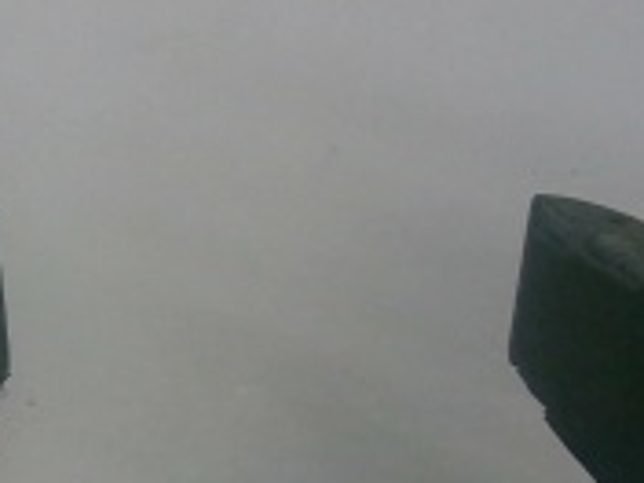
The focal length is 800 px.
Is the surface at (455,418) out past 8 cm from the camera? yes
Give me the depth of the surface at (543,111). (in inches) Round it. 7 in
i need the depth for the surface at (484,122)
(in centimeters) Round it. 18 cm
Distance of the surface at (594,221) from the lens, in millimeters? 99 mm
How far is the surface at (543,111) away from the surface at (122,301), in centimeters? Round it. 10 cm
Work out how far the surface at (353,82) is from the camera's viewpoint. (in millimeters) 188 mm
